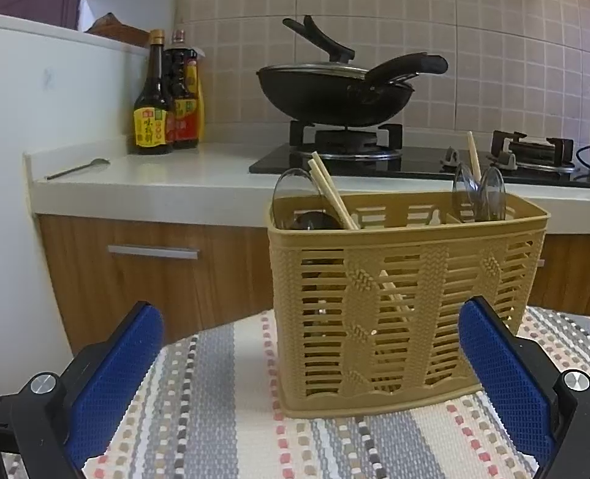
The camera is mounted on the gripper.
the spot at (325,59) z distance from camera: 0.921 metres
the spot at (492,364) range from camera: 0.086 metres
distance from camera to the spot at (512,204): 0.249 metres
the spot at (334,322) observed depth: 0.221 metres
closest between the spot at (249,343) and the spot at (448,218): the spot at (448,218)
depth reading for the spot at (206,366): 0.304 metres
